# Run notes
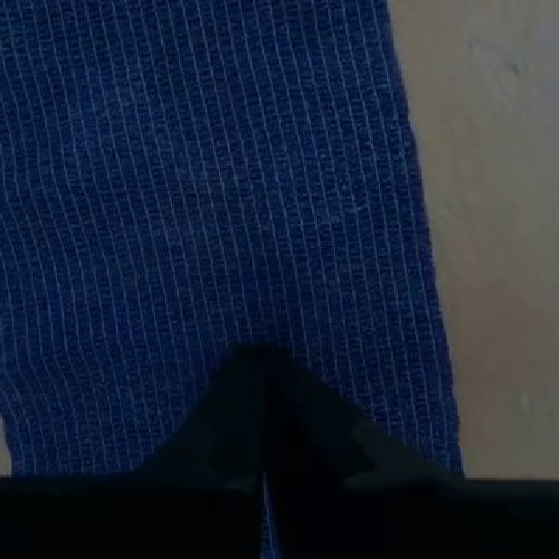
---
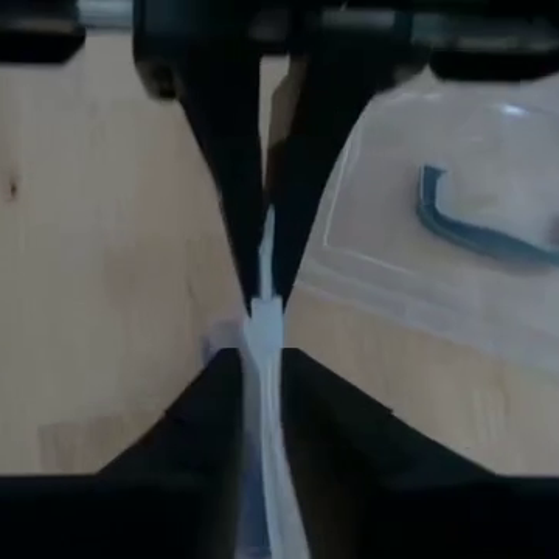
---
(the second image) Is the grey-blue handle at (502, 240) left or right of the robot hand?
Going by the photo, right.

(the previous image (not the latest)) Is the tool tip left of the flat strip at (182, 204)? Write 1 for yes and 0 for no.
0

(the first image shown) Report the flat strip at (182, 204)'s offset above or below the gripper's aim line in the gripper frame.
Moving 3.4 centimetres up aligns it.

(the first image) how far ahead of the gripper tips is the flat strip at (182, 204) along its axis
0.6 centimetres from the fingertips.

